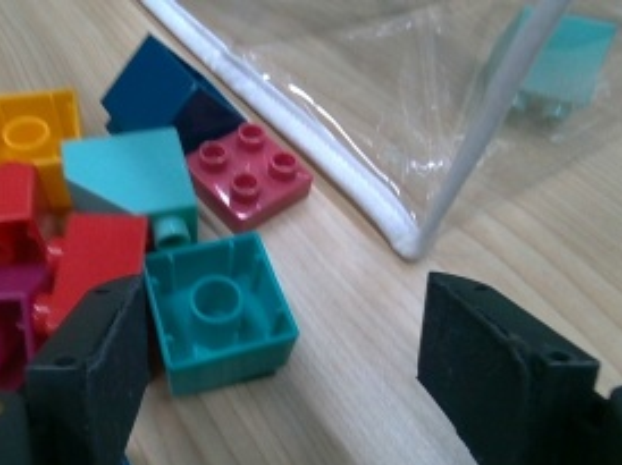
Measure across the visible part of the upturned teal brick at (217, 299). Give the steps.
True size ≈ 3.7 cm
Endpoints: (203, 243), (239, 381)
Apparent size = √((239 - 203)² + (381 - 243)²) = 143 px
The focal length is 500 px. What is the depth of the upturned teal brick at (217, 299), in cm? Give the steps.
Depth = focal length · true size / apparent size = 500 · 3.7 / 143 = 12.9 cm
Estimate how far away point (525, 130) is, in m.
0.195
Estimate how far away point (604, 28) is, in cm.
19.6
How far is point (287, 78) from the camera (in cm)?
20.1
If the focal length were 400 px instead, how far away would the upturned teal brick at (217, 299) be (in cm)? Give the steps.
Depth = focal length · true size / apparent size = 400 · 3.7 / 143 = 10.3 cm
